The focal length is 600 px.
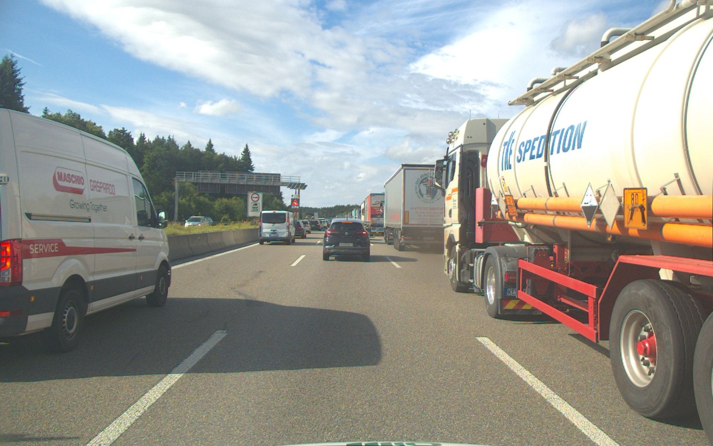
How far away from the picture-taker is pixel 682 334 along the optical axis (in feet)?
14.3

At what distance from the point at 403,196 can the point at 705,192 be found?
23174 mm

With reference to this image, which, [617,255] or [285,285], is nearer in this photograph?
[617,255]

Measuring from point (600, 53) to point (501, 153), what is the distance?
304 cm

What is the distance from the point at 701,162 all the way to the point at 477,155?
814cm

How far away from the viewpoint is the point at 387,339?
7.77m

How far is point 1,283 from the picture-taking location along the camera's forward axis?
547 cm

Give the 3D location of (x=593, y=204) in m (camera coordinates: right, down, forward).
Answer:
(2.24, -0.14, 5.79)

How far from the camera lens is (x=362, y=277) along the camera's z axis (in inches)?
630

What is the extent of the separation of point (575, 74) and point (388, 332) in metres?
4.18

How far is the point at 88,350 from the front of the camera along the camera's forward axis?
22.8 ft

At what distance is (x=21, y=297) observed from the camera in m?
5.71

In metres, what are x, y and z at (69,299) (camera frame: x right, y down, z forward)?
(-3.39, 0.88, 6.94)

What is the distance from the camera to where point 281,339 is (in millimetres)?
7706

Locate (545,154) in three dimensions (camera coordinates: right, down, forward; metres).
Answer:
(2.41, -0.81, 7.89)

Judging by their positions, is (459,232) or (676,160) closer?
(676,160)

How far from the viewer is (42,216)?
6237 millimetres

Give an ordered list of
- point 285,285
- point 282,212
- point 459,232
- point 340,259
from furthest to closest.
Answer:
point 282,212
point 340,259
point 285,285
point 459,232

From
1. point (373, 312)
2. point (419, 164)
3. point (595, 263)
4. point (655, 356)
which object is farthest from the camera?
point (419, 164)

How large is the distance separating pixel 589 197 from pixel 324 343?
3.49 m

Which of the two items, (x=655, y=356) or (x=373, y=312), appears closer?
(x=655, y=356)

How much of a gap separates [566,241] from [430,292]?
4.91 m

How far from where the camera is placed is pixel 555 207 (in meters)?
6.99
